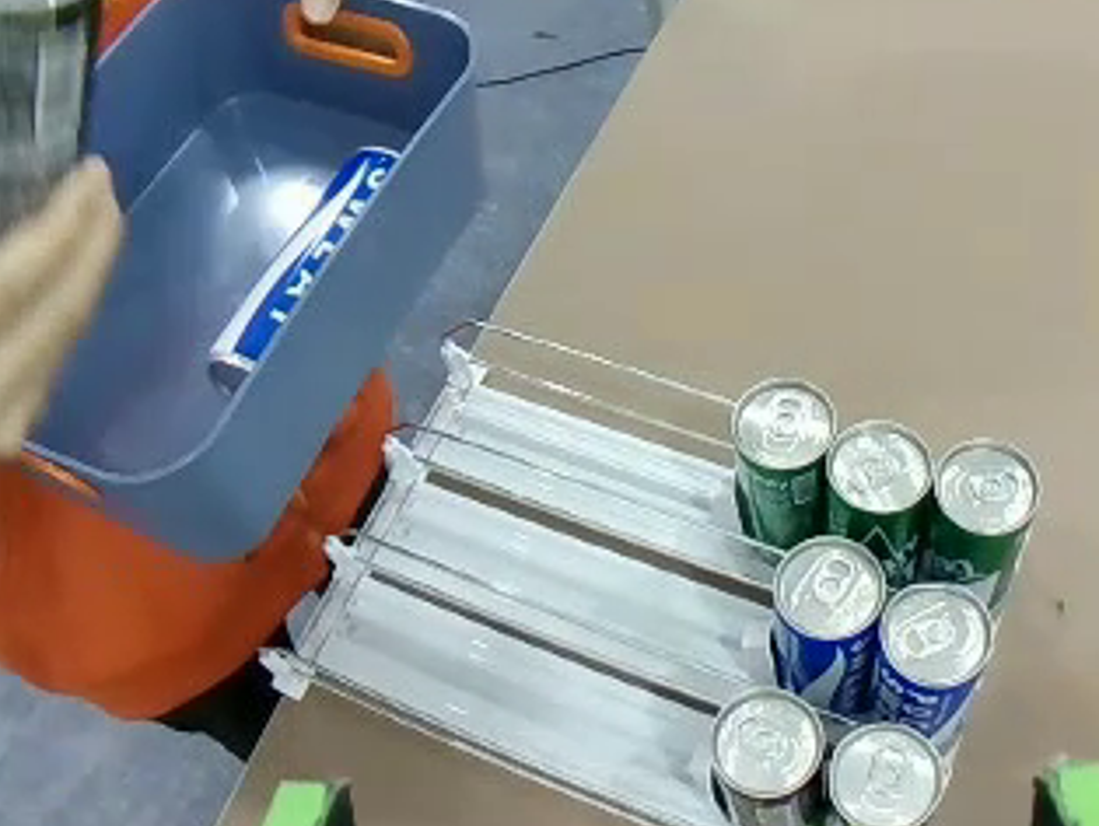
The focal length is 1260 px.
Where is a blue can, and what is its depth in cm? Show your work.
Position in the image: (827, 589)
Edge pixels: (776, 618), (877, 631)
Size in pixels = √((877 − 776)² + (631 − 618)²) = 102 px
Physical size ≈ 4.6 cm
Distance = focal length × physical size ÷ size in pixels = 1260 × 4.6 ÷ 102 = 56.8 cm
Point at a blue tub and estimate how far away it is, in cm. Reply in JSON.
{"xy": [229, 113], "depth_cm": 65.8}
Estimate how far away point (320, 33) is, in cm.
62.1
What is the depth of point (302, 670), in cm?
70.5
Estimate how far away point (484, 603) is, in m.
0.724
